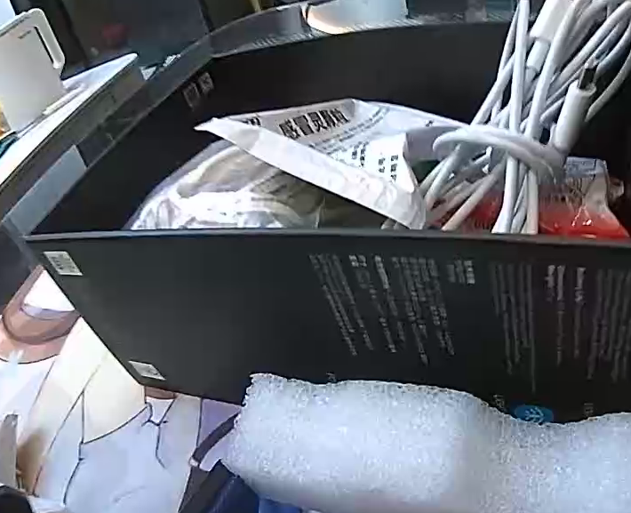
(1) Measure the straight-line distance from pixel [620, 498] to pixel [516, 386]. Report lengths in mm. Tell me briefly.
Solution: My estimate is 43 mm.
(2) Compute the depth of pixel [54, 3] in camera coordinates. Report lengths in mm. Tell me briefly.
Solution: Somewhere near 2420 mm.
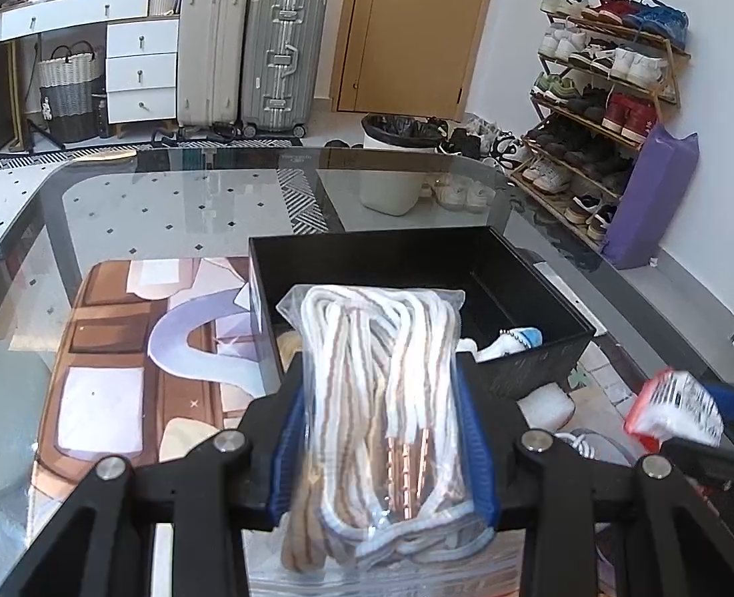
(3) Measure the straight-line distance from pixel [726, 321] to pixel [547, 74]. Report lengths in mm. Tell me briefly.
Solution: My estimate is 1321 mm.
(4) Compute the depth of pixel [305, 385] in camera coordinates. Report lengths in mm. Tell me briefly.
Solution: Somewhere near 108 mm.
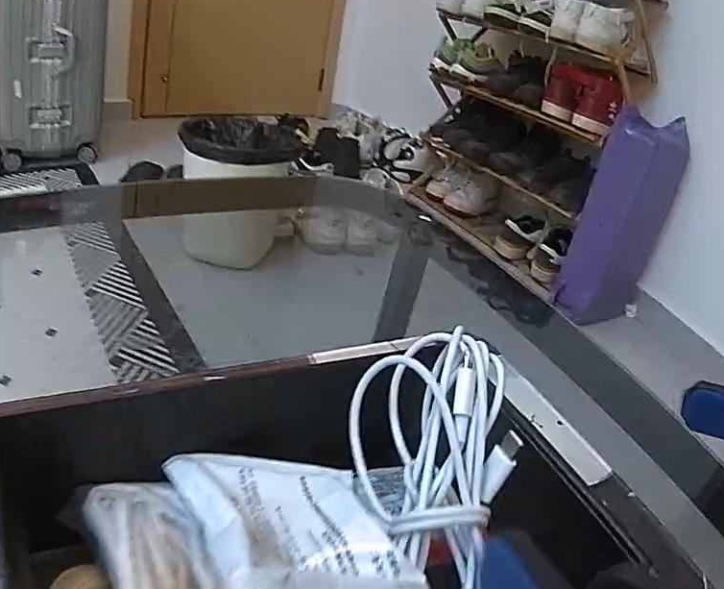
(5) Measure the straight-line distance from pixel [649, 268] to pixel [470, 201]. Report lengths in mm. Tell me briefly.
Solution: My estimate is 607 mm.
(6) Compute the depth of pixel [448, 471] in camera coordinates. Report lengths in mm. Tell me briefly.
Solution: Somewhere near 179 mm.
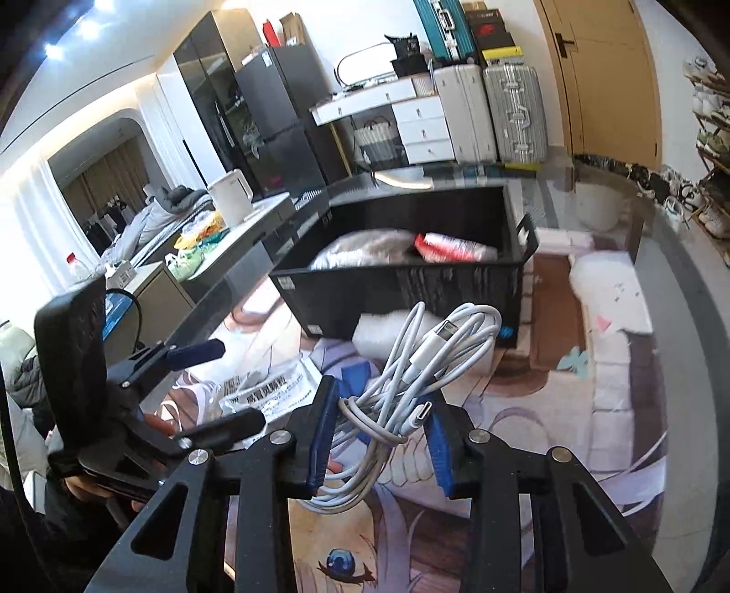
(7) Measure the straight-line distance from pixel [296, 246] to pixel [567, 309]. Report lengths in mm. Tell me briefly.
Solution: My estimate is 231 mm.
(8) Compute the depth of pixel [296, 246] in camera coordinates. Report lengths in mm. Tell me briefly.
Solution: Somewhere near 228 mm.
